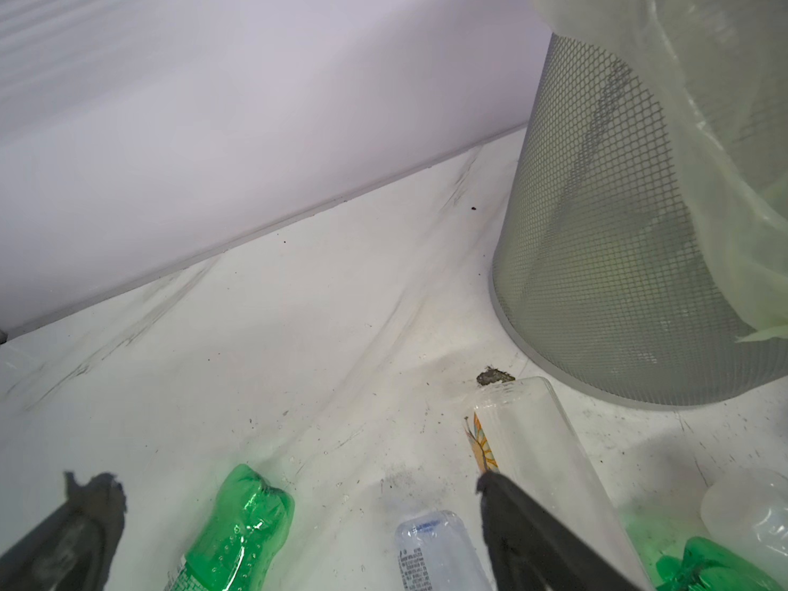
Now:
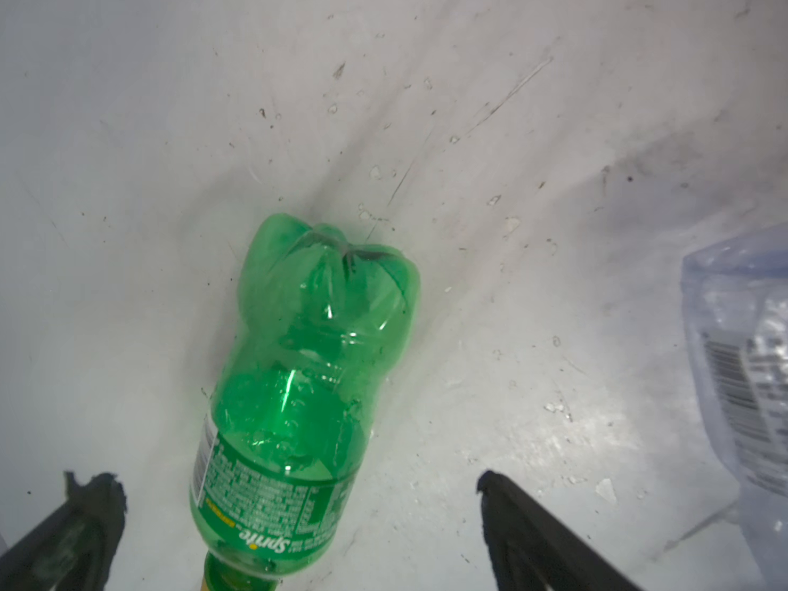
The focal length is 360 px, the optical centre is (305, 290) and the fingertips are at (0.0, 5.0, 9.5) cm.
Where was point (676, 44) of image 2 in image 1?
[403, 437]
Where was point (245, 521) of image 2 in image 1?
out of view
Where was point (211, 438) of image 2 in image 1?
[180, 567]
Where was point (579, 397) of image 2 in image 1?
out of view
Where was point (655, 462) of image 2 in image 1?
out of view
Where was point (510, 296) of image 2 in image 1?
[343, 537]
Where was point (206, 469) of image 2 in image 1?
[171, 586]
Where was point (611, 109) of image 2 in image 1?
[383, 455]
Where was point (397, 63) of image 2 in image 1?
[308, 416]
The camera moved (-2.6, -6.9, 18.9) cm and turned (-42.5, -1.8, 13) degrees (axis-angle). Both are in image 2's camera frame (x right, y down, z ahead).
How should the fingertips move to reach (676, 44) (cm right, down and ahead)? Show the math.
In image 1: (403, 437)
Lens distortion: small
Corrected for the turn = (403, 437) rotated by (42.5, 1.8, -13) degrees = (416, 131)
Parallax in x = 416 - 676 = -260 px
Pixels from centre = 416 - 305 = 111 px
Depth = (focal length * move right - pixels from centre * move ahead) / parallax = (360 * (-2.6) - 111 * 18.9) / (-260) = (-936 - 2097.9) / (-260) = -3033.9 / (-260) = 11.7 cm
Right of the camera ~ 12.1 cm
Down from the camera ~ -7.5 cm
From the fingertips = (right, down, depth) - fingertips = (12.1, -7.5, 11.7) - (0.0, 5.0, 9.5) = (12.1, -12.5, 2.2) cm
Is that point where the fingertips would close? no
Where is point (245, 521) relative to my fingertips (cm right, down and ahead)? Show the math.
In image 1: out of view, so can't triangulate
Depth by eye ~ 11.7 cm
Right of the camera ~ -1.9 cm
Down from the camera ~ 7.1 cm
From the fingertips = (right, down, depth) - fingertips = (-1.9, 7.1, 11.7) - (0.0, 5.0, 9.5) = (-1.9, 2.1, 2.2) cm
Is that point where the fingertips would close? no
